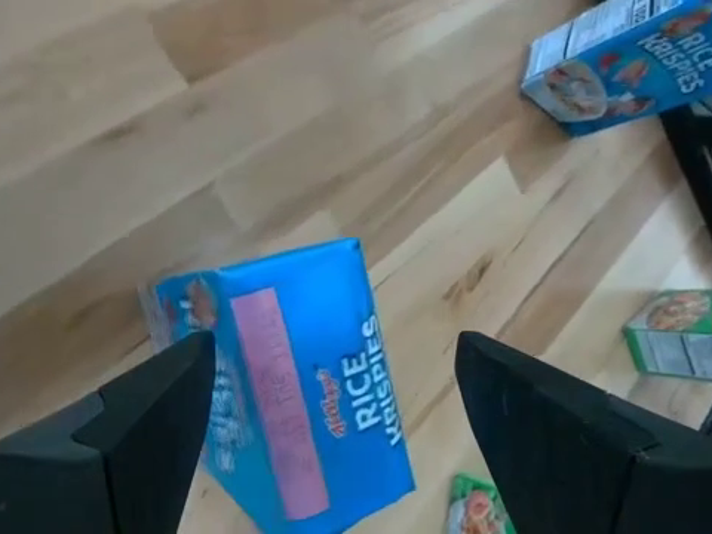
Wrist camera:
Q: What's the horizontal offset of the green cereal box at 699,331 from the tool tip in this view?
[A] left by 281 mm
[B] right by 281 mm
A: B
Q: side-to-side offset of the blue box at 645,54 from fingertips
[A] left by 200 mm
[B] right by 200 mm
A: B
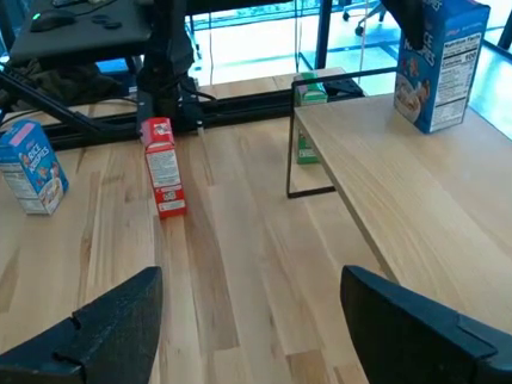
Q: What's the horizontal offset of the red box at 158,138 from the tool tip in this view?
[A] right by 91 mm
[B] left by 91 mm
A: B
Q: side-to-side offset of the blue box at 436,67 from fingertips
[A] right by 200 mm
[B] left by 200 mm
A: A
